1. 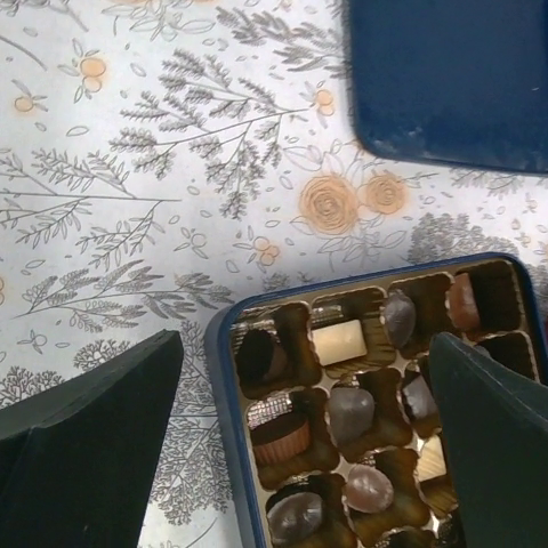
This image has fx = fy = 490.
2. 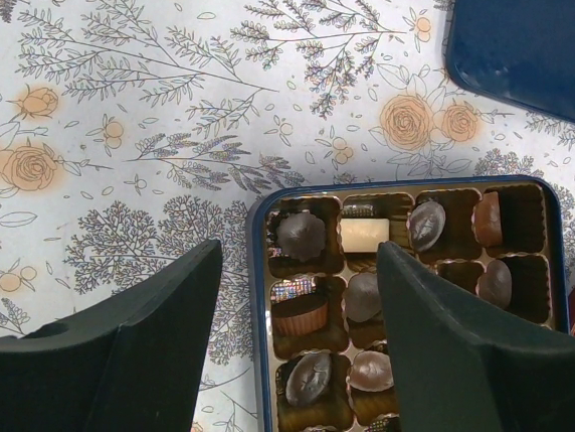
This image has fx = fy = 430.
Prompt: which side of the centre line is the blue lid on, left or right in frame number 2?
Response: right

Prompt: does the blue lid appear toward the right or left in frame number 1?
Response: right

